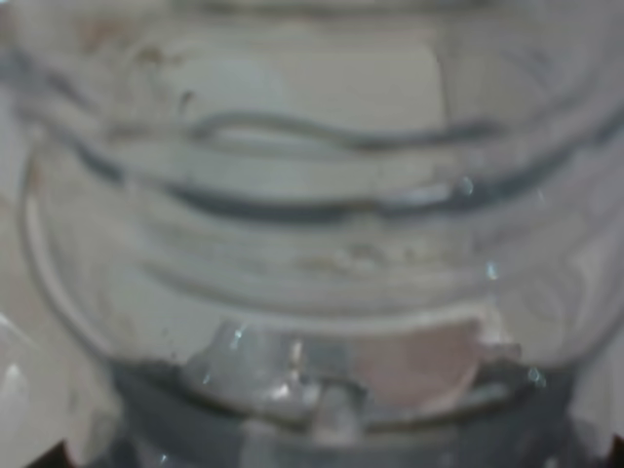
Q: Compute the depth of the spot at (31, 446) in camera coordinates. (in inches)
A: 8.4 in
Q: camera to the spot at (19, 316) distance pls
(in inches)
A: 8.2 in
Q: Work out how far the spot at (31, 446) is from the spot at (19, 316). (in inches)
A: 1.9 in
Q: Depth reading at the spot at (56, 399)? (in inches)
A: 8.5 in
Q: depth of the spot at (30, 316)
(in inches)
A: 8.2 in
